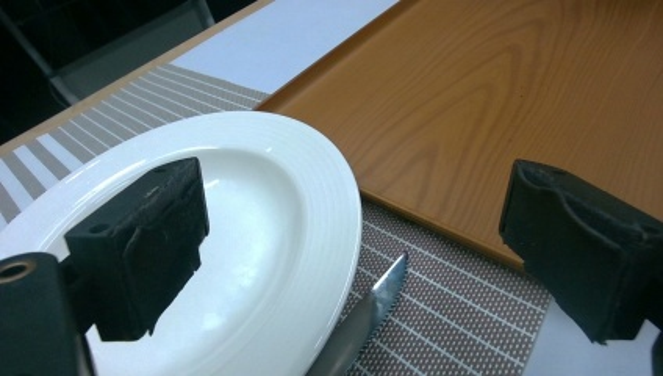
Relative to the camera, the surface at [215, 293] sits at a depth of 0.173 m.
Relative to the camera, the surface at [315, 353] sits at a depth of 0.117 m.
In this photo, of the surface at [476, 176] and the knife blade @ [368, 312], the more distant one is the surface at [476, 176].
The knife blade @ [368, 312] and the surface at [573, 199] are 0.106 m apart.
